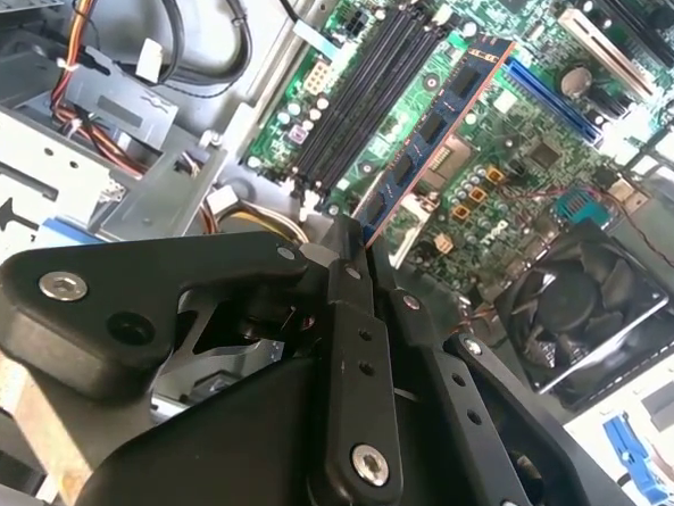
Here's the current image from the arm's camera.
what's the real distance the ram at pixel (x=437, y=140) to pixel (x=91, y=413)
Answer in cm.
12.0 cm
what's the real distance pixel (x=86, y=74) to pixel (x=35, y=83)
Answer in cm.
3.0 cm
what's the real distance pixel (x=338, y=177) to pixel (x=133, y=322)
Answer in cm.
27.7 cm
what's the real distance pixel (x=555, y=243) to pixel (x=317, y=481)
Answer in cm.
30.9 cm
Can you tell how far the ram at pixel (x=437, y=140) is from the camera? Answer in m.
0.144 m
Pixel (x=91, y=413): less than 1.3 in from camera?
No
